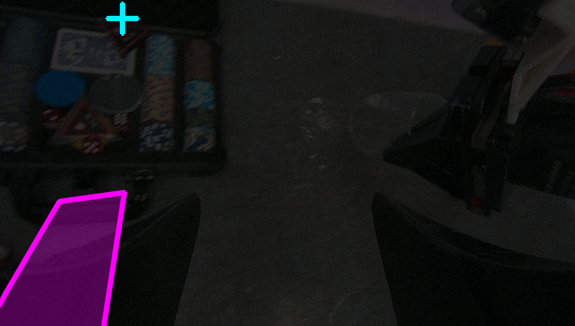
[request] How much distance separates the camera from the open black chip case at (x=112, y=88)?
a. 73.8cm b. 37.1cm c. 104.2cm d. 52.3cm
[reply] b. 37.1cm
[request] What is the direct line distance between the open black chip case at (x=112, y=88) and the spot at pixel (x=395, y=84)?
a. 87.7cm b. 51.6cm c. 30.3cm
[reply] b. 51.6cm
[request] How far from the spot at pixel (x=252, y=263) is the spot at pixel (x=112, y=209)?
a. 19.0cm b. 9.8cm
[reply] a. 19.0cm
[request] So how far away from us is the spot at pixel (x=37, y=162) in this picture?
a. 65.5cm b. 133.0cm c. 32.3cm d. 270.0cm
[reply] c. 32.3cm
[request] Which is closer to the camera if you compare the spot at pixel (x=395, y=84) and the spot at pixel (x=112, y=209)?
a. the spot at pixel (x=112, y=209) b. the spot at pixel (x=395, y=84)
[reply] a. the spot at pixel (x=112, y=209)
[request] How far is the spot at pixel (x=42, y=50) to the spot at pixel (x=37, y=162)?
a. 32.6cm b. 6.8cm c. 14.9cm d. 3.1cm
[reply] c. 14.9cm
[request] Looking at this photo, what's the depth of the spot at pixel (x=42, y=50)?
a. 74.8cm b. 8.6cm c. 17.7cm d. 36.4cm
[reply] d. 36.4cm
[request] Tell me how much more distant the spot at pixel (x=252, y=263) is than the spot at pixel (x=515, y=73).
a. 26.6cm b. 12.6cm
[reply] a. 26.6cm
